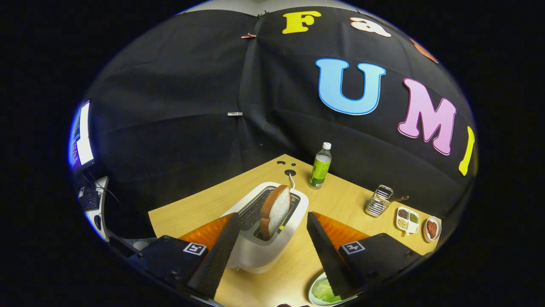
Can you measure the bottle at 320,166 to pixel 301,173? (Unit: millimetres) 169 mm.
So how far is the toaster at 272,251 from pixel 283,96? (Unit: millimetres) 781 mm.
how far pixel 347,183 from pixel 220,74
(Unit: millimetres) 926 mm.
